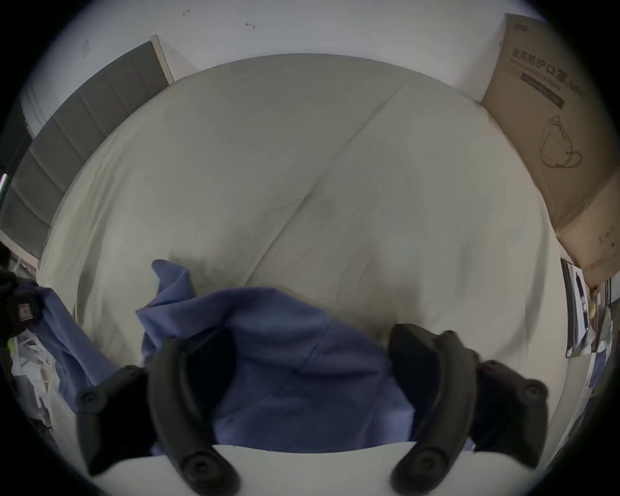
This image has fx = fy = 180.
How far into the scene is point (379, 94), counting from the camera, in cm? 20.3 cm.
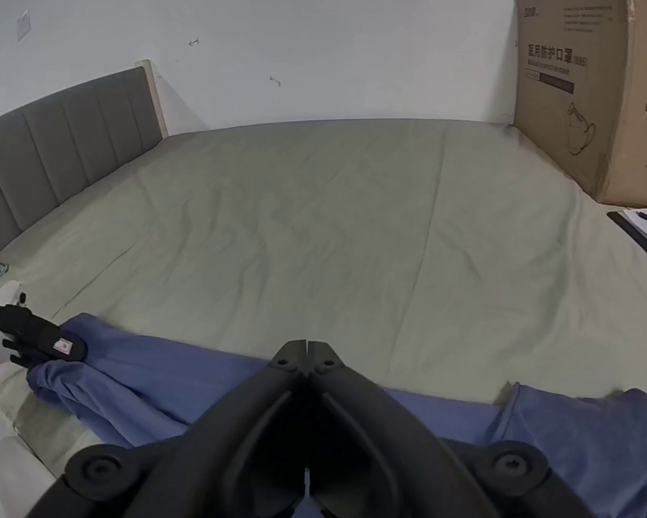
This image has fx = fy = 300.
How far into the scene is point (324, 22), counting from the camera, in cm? 82.5 cm.
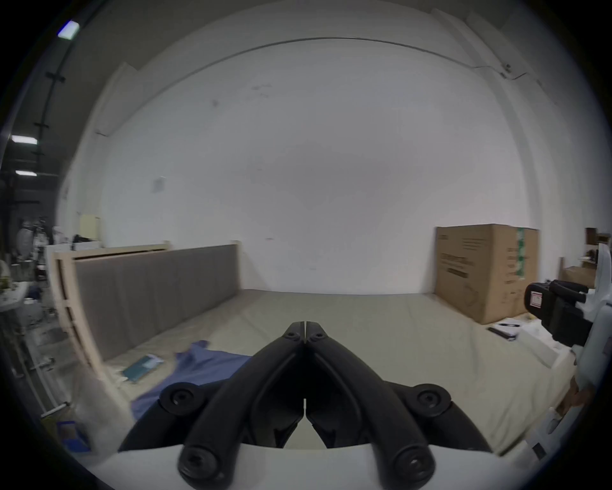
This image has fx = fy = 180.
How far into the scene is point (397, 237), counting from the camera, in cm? 119.3 cm.
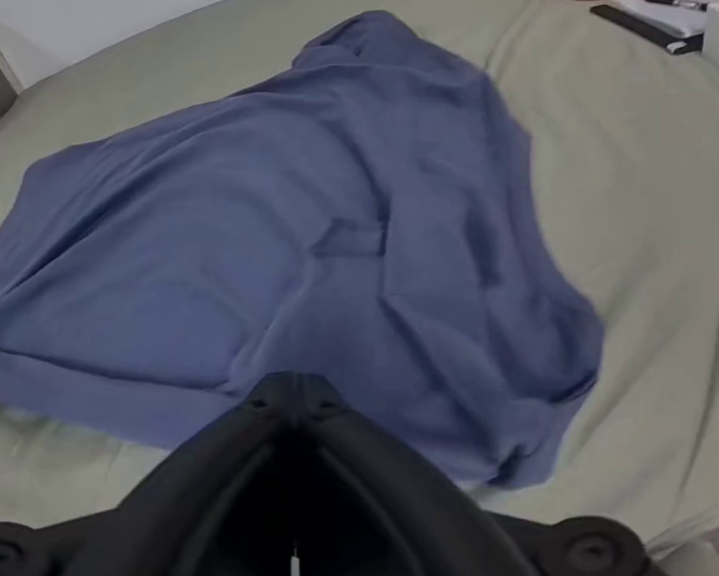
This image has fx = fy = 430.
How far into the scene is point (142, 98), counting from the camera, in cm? 59.3 cm.
